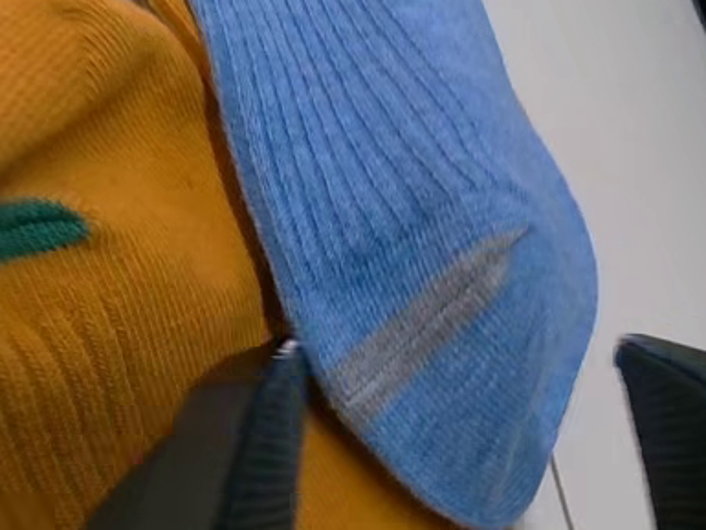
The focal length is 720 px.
I need to know: is point (x=208, y=519) nearer the camera than point (x=272, y=129) is? Return a boolean.
=> True
Determine the distance from point (x=208, y=519) to point (x=490, y=503). A rough figure will do.
=> 6 centimeters.
I want to know how far point (x=382, y=43) is from the camera. A rough figure will do.
=> 12 centimeters.
If I drew a straight line from point (x=281, y=151) to point (x=382, y=43), how long would it be? A rough figure will do.
=> 3 centimeters.
